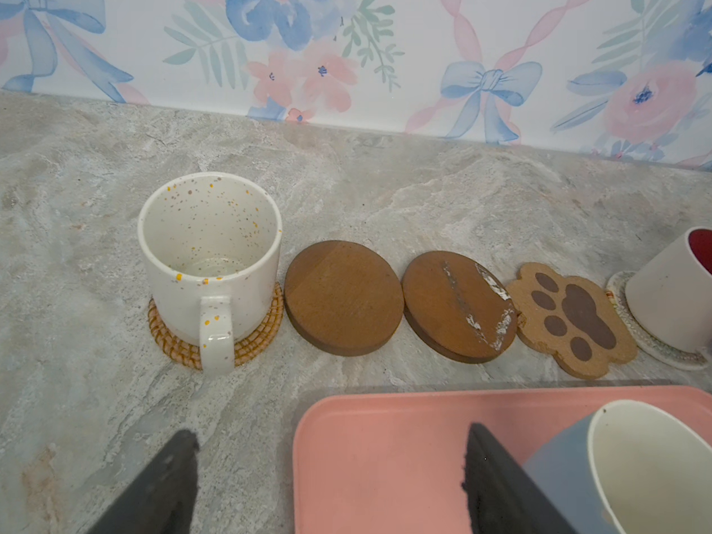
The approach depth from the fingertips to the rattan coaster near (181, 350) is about 15.2 centimetres.
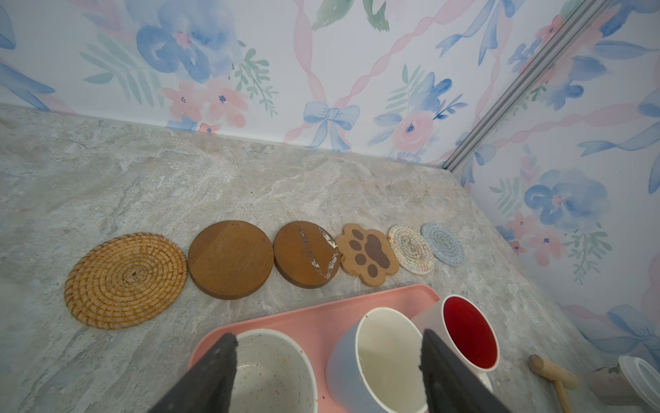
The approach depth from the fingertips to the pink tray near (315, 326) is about 13.9 centimetres.
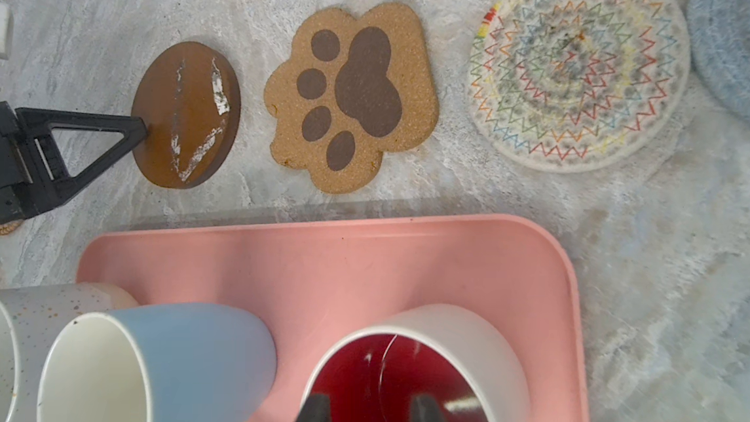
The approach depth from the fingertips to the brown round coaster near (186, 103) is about 27.0 centimetres.
